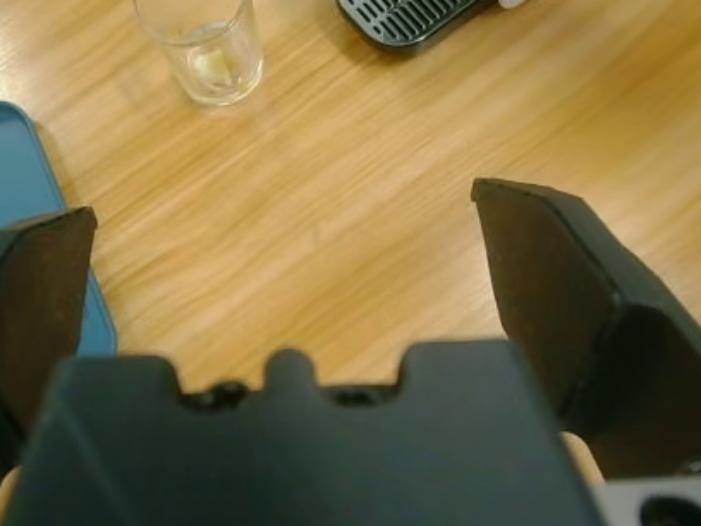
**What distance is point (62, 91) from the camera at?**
approximately 37.0 cm

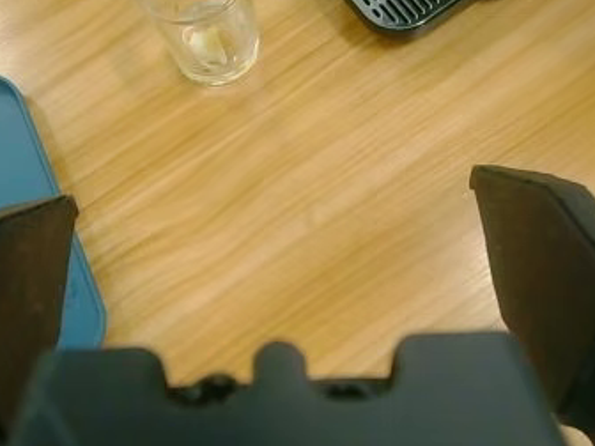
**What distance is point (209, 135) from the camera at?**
approximately 38.0 cm

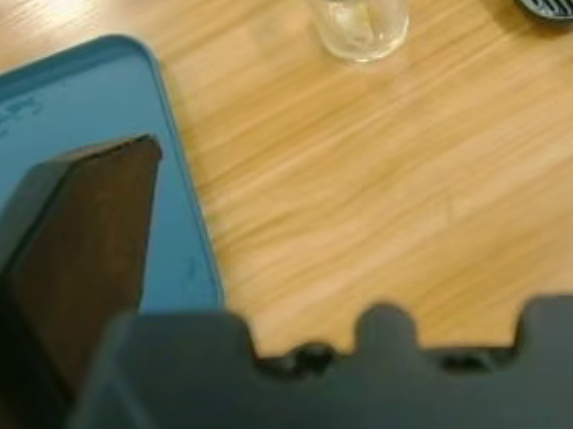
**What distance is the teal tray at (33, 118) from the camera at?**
approximately 46.3 cm

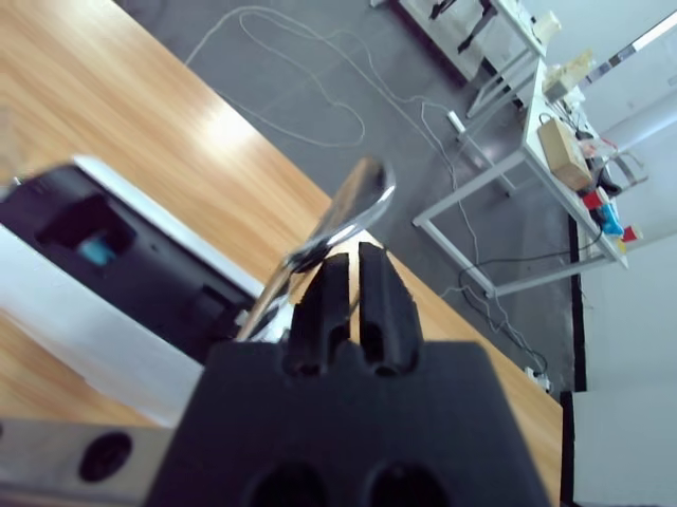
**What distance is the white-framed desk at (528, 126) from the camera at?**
approximately 140.9 cm

